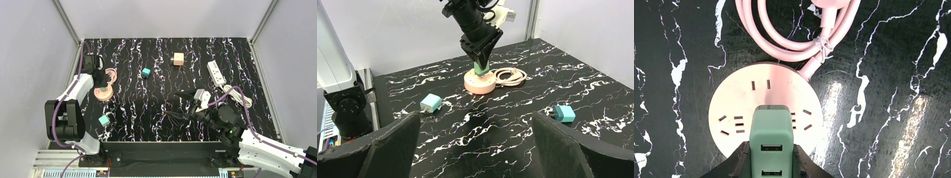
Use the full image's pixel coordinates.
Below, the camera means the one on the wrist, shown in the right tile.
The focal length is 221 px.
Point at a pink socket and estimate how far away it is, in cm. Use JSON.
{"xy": [735, 100], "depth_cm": 18.7}
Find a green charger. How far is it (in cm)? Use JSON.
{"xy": [771, 125], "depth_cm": 13.4}
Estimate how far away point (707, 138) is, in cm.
23.0
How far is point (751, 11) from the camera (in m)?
0.19
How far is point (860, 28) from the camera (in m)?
0.19
